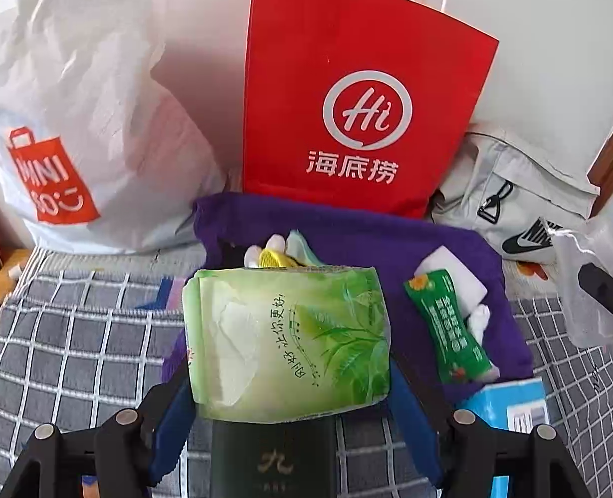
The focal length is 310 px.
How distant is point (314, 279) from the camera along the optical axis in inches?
4.52

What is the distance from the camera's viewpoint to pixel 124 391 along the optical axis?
0.207 metres

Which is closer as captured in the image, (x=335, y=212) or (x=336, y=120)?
(x=336, y=120)

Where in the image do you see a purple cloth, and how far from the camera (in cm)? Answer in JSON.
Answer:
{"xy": [350, 234], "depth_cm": 35.2}

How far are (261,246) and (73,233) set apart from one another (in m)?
0.194

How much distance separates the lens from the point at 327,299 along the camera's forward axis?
112mm

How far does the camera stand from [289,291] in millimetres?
109

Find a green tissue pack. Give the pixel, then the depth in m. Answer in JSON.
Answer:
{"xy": [288, 342], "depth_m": 0.100}

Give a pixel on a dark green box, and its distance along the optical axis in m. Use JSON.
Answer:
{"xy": [273, 489], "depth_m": 0.138}

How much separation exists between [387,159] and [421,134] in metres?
0.045

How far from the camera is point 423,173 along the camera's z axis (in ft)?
1.049

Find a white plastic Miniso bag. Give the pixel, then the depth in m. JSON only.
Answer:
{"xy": [66, 120], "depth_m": 0.146}

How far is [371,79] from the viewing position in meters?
0.238

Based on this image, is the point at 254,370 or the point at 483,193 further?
the point at 483,193

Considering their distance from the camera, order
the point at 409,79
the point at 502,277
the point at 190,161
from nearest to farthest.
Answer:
1. the point at 409,79
2. the point at 190,161
3. the point at 502,277

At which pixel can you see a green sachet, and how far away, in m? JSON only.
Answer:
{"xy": [447, 329], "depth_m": 0.286}

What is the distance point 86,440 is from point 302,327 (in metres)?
0.082

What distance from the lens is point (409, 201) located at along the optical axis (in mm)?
350

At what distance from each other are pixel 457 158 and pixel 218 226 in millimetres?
310

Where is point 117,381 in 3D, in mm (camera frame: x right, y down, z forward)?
(-164, 112, 210)

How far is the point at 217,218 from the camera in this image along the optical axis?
0.973 feet

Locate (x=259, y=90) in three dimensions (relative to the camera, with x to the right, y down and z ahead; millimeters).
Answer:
(-40, -142, 246)
